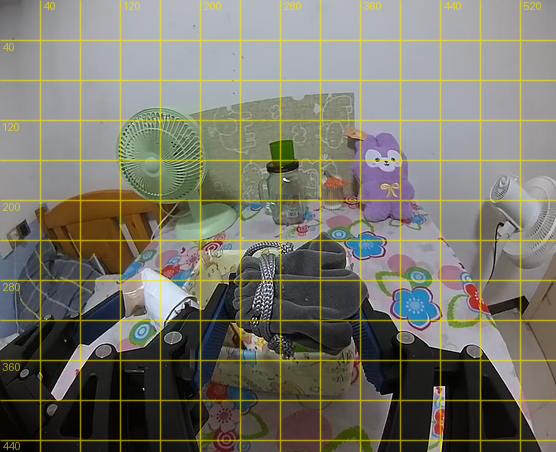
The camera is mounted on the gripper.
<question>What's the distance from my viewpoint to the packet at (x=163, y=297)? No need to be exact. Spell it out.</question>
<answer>One hundred thirty-eight millimetres</answer>
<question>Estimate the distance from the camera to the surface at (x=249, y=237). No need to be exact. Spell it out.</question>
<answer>Five hundred forty-seven millimetres</answer>
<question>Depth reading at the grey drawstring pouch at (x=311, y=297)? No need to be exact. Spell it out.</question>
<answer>Ninety-three millimetres</answer>
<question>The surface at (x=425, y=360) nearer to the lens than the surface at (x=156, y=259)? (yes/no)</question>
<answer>Yes</answer>
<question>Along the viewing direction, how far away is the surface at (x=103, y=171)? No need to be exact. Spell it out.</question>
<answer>Seven hundred seven millimetres</answer>
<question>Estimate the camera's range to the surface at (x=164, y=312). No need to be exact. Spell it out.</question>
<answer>One hundred thirty-three millimetres</answer>
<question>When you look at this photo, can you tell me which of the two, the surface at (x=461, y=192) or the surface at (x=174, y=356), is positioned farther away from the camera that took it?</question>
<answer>The surface at (x=461, y=192)</answer>
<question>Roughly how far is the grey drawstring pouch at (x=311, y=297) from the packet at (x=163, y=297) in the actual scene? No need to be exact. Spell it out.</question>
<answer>Ninety-seven millimetres</answer>
